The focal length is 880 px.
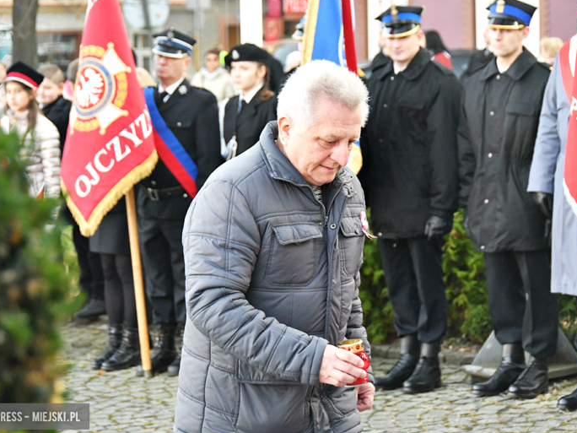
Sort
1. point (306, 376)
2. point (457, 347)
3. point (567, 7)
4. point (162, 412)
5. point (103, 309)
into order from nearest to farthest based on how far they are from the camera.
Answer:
point (306, 376) → point (162, 412) → point (457, 347) → point (103, 309) → point (567, 7)

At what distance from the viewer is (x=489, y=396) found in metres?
5.47

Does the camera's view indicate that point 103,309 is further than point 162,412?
Yes

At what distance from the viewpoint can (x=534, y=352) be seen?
5.40m

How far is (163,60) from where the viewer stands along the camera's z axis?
659 cm

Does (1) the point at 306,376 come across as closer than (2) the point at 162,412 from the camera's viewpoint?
Yes

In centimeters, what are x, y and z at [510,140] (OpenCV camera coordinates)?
(138, -47, 545)

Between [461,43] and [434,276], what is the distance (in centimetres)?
1235

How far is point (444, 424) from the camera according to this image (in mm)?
4981

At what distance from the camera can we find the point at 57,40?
3189 centimetres

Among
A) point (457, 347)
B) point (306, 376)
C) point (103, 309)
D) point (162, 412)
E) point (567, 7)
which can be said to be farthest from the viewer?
point (567, 7)

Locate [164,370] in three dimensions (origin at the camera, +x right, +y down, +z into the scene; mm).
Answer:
(-931, 1155, 6594)

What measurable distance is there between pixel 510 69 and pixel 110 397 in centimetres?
339

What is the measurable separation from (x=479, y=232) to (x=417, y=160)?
0.62m

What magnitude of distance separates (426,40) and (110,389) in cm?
546

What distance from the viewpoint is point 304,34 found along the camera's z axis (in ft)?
19.6

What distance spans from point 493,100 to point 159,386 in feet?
9.83

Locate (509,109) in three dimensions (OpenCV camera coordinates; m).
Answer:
(1.37, -0.67, 5.46)

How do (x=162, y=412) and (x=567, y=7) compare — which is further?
(x=567, y=7)

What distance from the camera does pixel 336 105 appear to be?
264 cm

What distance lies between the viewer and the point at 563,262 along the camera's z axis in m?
5.19

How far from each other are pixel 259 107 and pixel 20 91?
1977 mm

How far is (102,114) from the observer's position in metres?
6.31
